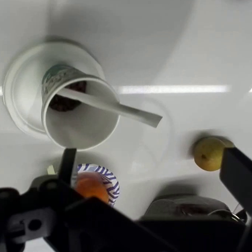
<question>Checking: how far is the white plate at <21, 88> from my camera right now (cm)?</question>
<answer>Its depth is about 36 centimetres.</answer>
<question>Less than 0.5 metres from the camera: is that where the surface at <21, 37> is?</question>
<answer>yes</answer>
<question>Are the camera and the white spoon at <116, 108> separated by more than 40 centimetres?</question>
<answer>no</answer>
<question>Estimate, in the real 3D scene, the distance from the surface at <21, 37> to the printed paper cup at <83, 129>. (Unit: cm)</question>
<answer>Best guess: 15 centimetres.</answer>
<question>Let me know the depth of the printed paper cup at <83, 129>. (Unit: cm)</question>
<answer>33 centimetres, roughly.</answer>
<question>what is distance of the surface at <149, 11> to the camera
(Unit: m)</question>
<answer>I'd say 0.40 metres.</answer>
